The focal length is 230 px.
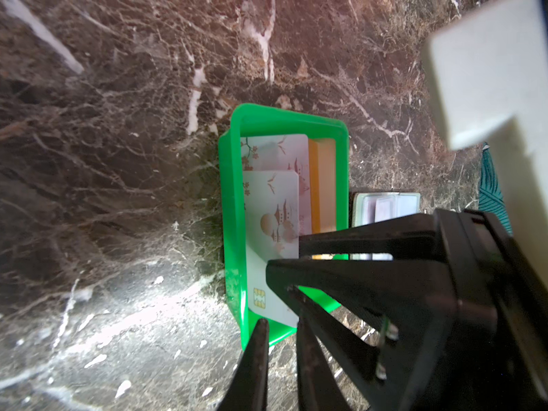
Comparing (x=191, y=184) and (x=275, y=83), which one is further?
(x=275, y=83)

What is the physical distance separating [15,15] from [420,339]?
19.4 cm

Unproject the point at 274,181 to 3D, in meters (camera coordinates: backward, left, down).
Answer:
(-0.131, 0.000, -0.013)

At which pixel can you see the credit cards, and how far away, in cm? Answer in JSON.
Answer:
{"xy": [279, 152], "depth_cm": 14.2}

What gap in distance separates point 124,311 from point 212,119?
4.60 inches

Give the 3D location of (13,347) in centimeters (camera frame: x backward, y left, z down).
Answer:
(-10.8, 11.6, 5.9)

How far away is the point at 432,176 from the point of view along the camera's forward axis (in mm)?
372

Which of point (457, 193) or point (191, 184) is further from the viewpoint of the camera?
point (457, 193)

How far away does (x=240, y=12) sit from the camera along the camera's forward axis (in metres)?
0.155

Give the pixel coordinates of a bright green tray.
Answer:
[233,213]

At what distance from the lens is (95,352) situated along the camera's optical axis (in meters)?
0.126

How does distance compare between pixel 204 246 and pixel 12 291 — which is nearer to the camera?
pixel 12 291

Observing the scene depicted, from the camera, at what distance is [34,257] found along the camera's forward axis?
0.357 feet

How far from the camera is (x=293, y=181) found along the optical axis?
12.5 centimetres

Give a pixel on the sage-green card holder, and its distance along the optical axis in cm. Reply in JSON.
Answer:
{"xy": [385, 204], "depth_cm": 26.1}

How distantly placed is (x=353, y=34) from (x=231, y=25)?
140mm

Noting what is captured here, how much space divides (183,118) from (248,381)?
13.0 centimetres

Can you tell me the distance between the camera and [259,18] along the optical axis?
16.4cm

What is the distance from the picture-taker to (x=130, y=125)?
4.92 inches

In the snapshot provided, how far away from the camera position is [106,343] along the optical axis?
128mm
